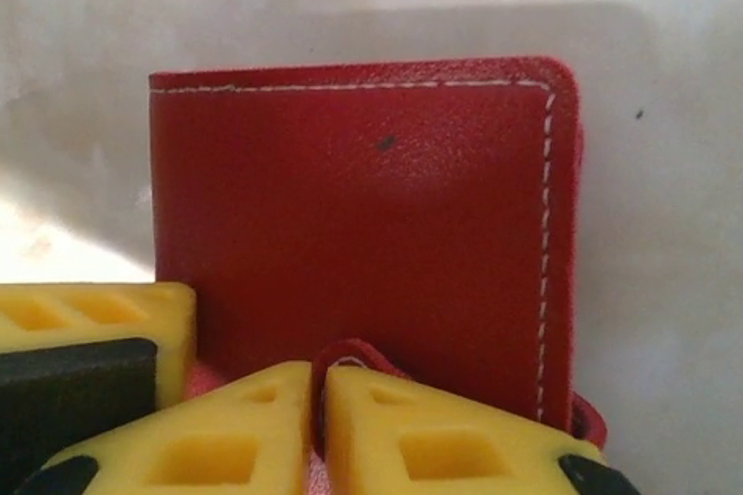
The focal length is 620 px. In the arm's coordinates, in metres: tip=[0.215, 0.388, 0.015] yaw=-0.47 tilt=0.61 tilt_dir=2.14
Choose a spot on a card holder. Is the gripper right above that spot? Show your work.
Card holder: at (359, 201)
Going straight down, the gripper lands at: (332, 391)
Offset right in the image ≈ 0.002 m
Offset up in the image ≈ 0.029 m
Image right, in the arm's axes = (cos(yaw), sin(yaw)) = (cos(-0.47), sin(-0.47)) = (0.892, -0.453)
Image up, in the arm's axes = (-sin(yaw), cos(yaw)) = (0.453, 0.892)
Move = offset right × image right + offset up × image up = 0.002 × (0.892, -0.453) + 0.029 × (0.453, 0.892) = (0.015, 0.025) m
Target = tip + move = (0.215, 0.388) + (0.015, 0.025) = (0.230, 0.413) m
Length of the move = √(0.015² + 0.025²) = 0.029 m
Lined up (within 0.02 m)? 0.029 ≥ 0.02, so no
